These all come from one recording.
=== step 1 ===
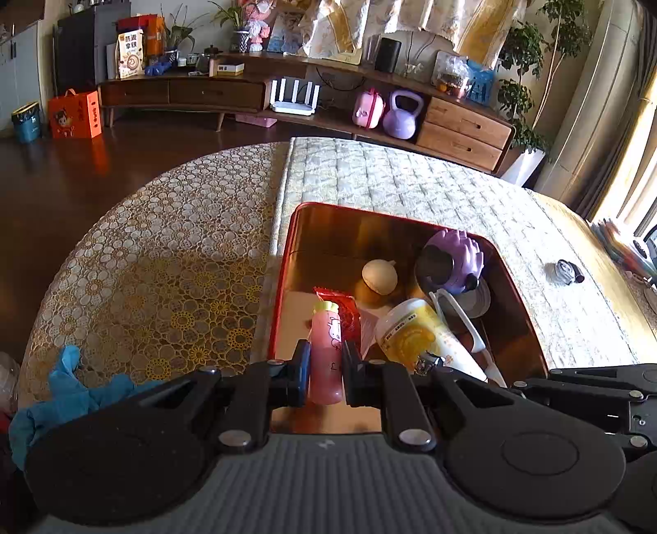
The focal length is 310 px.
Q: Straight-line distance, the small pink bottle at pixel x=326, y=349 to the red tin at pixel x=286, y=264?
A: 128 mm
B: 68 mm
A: B
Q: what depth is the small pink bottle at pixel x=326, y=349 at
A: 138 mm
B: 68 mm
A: A
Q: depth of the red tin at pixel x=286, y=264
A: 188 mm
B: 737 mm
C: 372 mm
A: A
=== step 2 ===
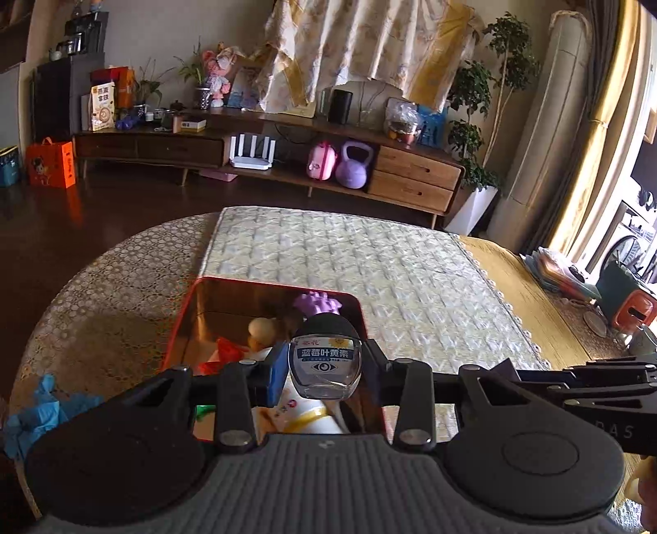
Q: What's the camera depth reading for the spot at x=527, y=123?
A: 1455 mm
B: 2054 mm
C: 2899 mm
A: A
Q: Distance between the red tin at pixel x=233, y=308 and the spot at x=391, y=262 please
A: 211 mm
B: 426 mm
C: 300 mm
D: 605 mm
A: C
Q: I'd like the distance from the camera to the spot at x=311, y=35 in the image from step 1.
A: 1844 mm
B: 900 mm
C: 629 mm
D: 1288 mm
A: D
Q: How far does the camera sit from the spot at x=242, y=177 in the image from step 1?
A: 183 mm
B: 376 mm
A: B
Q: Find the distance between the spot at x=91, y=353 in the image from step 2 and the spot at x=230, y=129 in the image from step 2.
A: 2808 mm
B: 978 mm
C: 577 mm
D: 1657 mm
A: D
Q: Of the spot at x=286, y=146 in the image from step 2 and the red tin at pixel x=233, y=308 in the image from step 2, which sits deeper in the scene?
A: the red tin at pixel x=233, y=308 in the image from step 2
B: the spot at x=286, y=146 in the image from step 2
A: B
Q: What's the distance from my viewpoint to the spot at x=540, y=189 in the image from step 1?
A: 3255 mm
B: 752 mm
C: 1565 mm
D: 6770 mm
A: C
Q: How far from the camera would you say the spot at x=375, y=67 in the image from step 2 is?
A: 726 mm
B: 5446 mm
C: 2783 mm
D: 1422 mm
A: D
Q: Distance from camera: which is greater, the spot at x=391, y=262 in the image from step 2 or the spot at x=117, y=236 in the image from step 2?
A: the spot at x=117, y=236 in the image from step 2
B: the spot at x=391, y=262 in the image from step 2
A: A
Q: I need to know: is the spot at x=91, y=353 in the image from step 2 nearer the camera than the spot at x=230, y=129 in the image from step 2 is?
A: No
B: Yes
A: B
